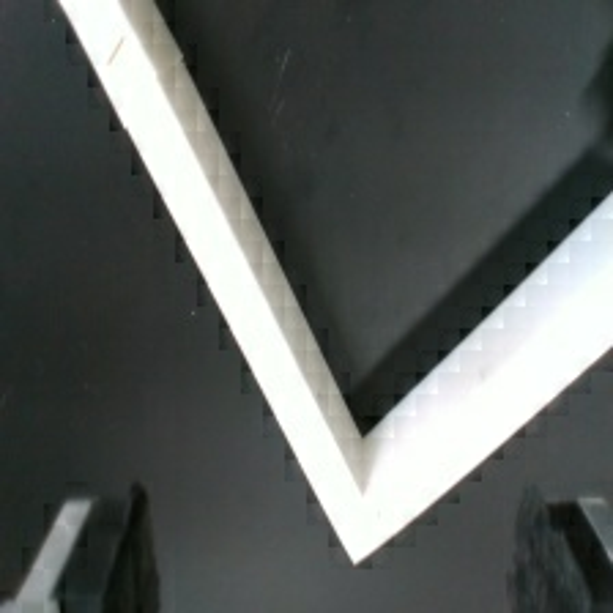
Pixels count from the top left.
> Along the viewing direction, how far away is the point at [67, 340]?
~25.1 centimetres
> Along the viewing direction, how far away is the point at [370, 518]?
~22.9 centimetres
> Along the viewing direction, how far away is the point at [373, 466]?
~23.5 centimetres
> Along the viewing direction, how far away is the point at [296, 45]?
~20.2 centimetres
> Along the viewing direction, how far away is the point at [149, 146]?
~19.3 centimetres
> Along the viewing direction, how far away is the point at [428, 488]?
~21.9 centimetres
